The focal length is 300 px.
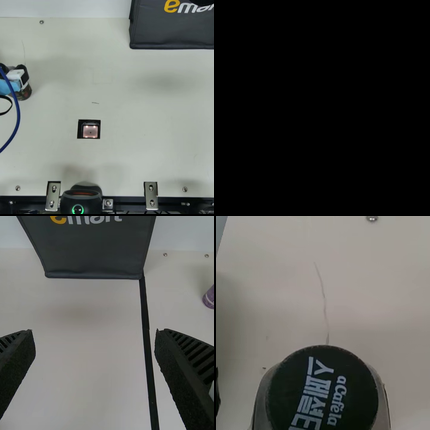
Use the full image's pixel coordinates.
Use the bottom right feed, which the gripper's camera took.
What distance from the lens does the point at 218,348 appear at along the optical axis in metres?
0.29

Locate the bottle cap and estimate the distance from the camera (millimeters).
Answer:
(324,400), 101 millimeters

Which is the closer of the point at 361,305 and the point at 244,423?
the point at 244,423

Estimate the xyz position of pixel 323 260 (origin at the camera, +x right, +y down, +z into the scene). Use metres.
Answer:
(0.001, -0.069, 0.341)

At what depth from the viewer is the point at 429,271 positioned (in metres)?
0.34

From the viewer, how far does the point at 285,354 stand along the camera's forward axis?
11.39 inches

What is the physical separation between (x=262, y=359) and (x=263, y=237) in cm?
14.9

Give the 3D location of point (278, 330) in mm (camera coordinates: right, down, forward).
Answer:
(-44, 8, 301)

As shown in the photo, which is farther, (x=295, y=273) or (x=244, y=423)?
(x=295, y=273)

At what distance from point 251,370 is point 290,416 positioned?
0.19 meters

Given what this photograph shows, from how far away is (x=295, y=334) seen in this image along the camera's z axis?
0.30 metres

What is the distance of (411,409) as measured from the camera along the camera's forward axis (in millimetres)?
264

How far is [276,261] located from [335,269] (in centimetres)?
6.5

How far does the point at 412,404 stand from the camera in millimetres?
266

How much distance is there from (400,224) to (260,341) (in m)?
0.22

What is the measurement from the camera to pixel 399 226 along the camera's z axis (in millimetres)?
366

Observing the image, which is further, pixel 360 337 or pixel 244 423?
pixel 360 337

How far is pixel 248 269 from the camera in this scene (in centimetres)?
33.5
